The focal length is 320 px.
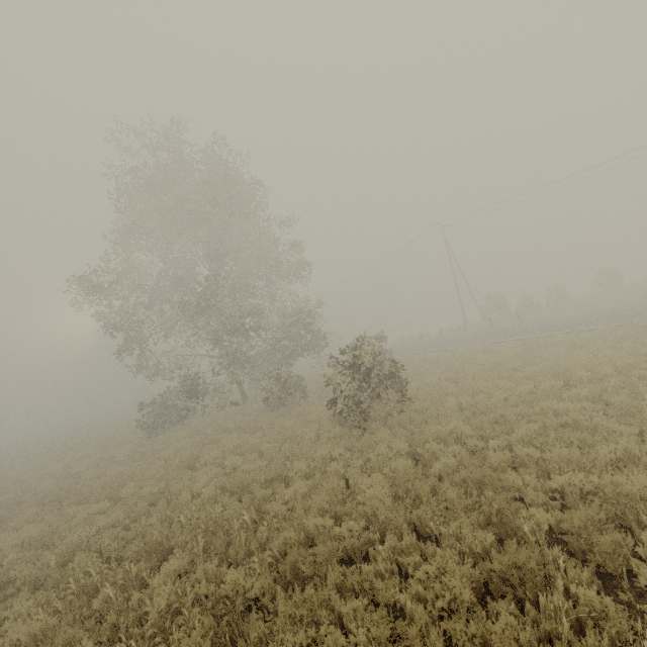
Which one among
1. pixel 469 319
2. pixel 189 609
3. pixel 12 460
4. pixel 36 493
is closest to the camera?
pixel 189 609

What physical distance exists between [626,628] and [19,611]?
962 cm

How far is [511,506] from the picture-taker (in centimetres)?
523

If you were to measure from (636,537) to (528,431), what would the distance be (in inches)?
121

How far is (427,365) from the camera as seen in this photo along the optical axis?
62.3ft

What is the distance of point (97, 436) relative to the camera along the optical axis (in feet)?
89.1

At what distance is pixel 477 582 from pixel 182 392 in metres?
18.1

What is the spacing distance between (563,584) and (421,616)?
179cm

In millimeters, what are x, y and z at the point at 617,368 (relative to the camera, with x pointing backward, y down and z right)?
(-10453, 1454, 9489)

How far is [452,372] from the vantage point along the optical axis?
14.9 metres

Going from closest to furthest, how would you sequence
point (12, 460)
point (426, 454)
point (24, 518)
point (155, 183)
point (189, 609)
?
1. point (189, 609)
2. point (426, 454)
3. point (24, 518)
4. point (155, 183)
5. point (12, 460)

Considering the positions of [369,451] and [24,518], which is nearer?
[369,451]

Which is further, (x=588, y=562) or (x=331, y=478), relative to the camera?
(x=331, y=478)

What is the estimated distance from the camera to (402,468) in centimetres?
698

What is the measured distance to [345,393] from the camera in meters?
11.4

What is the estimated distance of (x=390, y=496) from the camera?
6574 millimetres

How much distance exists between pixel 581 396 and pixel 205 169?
21.9m

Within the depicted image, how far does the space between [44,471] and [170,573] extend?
19.5 m

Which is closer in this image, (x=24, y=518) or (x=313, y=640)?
(x=313, y=640)

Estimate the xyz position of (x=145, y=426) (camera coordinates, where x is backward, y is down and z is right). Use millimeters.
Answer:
(-21188, 6720, -11686)
